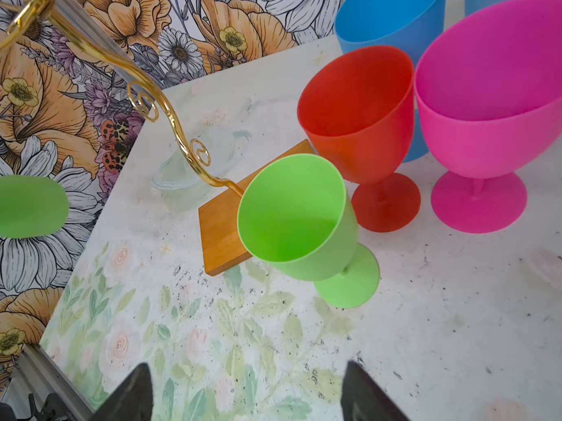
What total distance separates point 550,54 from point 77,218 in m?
0.85

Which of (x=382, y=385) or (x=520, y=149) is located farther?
(x=382, y=385)

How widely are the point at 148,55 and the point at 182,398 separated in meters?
0.77

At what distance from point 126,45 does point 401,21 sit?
719 millimetres

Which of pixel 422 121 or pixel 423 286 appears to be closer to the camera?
pixel 422 121

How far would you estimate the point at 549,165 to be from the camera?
29.6 centimetres

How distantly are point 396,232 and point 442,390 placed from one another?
0.475 feet

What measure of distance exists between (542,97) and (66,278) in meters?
0.89

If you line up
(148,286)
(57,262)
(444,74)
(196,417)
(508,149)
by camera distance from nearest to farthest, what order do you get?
1. (508,149)
2. (444,74)
3. (196,417)
4. (148,286)
5. (57,262)

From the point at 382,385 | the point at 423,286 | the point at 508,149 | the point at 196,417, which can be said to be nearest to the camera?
the point at 508,149

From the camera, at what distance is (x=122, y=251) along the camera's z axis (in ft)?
1.81

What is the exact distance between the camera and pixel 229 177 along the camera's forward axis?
49.3 centimetres

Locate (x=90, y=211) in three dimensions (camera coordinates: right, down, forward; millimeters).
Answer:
(-529, 4, 693)

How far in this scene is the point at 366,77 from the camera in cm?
24.7

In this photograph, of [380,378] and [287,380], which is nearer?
[380,378]

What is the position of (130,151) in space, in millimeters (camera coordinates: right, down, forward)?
(-461, -167, 787)

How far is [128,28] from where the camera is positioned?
65.3cm

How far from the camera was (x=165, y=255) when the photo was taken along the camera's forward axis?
48.4cm

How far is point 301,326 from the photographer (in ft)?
1.07

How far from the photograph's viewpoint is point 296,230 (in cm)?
26.7

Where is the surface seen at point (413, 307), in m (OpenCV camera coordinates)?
(0.129, 0.091, 0.289)

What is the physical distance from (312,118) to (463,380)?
0.808 ft

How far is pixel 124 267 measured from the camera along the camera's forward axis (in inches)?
20.64
